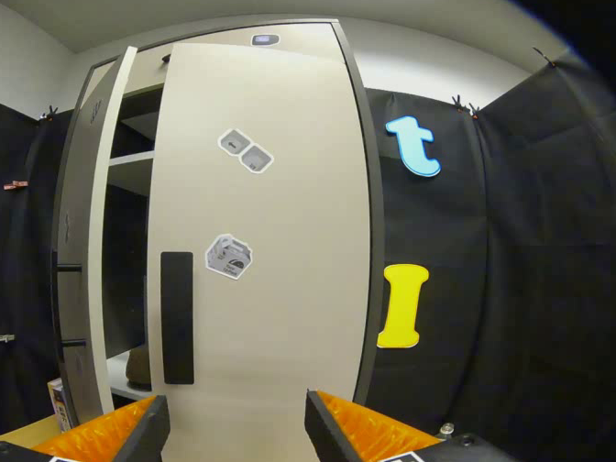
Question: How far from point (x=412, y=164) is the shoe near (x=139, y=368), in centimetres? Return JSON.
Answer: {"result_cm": 103.6}

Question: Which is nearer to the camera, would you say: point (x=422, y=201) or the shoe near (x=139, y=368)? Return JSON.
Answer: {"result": "shoe near (x=139, y=368)"}

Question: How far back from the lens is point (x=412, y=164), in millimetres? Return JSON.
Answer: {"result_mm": 975}

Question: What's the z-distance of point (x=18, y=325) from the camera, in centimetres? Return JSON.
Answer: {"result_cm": 71.7}

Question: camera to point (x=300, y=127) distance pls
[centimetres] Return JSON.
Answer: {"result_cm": 35.3}

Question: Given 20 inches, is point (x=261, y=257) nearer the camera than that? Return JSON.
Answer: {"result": true}

